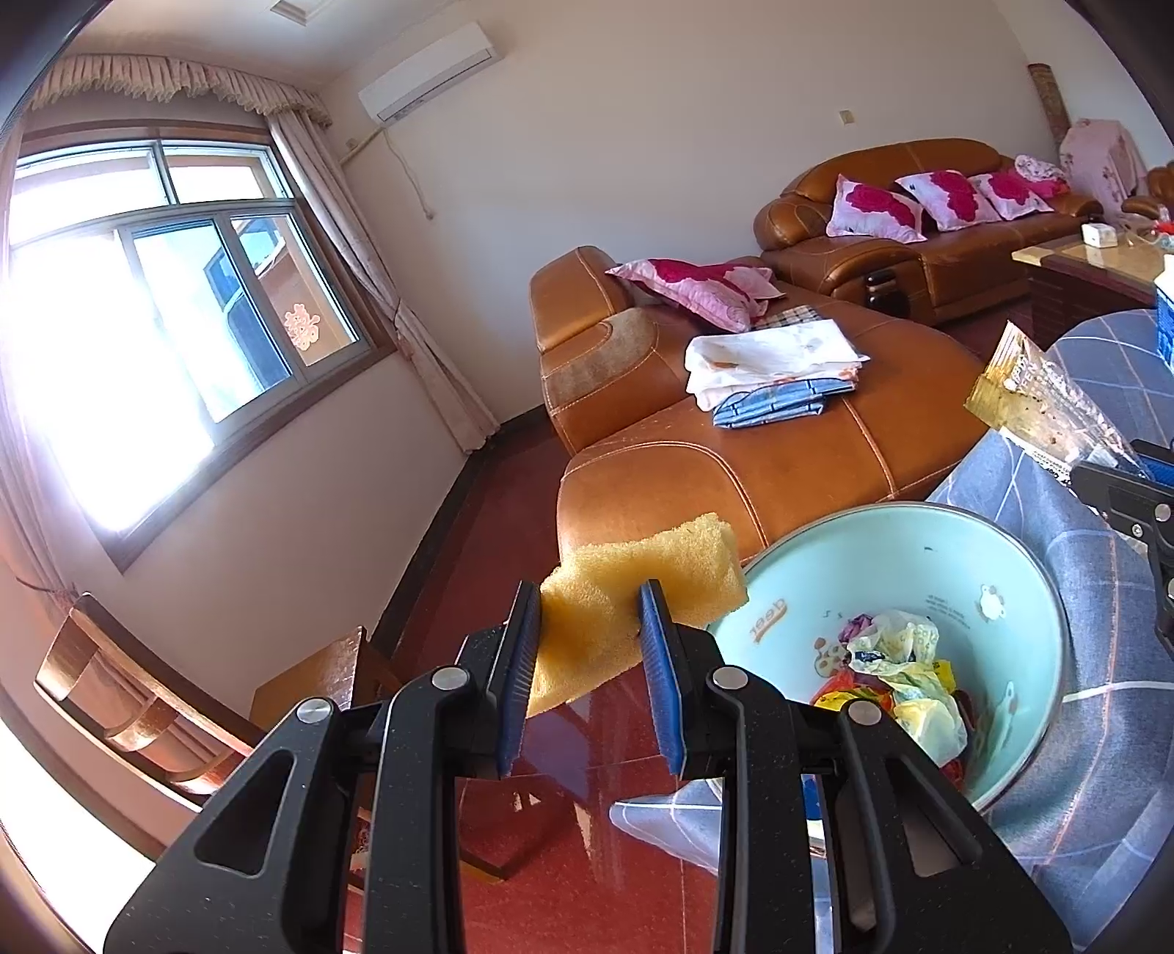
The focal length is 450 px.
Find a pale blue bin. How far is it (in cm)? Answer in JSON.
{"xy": [935, 561], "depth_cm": 24.3}
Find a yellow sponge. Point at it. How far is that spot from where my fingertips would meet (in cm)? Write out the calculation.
Where the fingertips would meet: pixel (587, 600), depth ≈ 13.1 cm
Yellow sponge: pixel (588, 643), depth ≈ 11.9 cm
Forward = object depth - fingertip depth = 11.9 - 13.1 = -1.2 cm
Right of the fingertips ≈ 0.0 cm
Down from the fingertips ≈ 1.0 cm
Total distance = √(forward² + right² + down²) = √((-1.2)² + 0.0² + 1.0²) = 1.6 cm
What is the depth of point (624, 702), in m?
0.949
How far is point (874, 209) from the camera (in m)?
1.486
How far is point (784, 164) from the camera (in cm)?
193.4
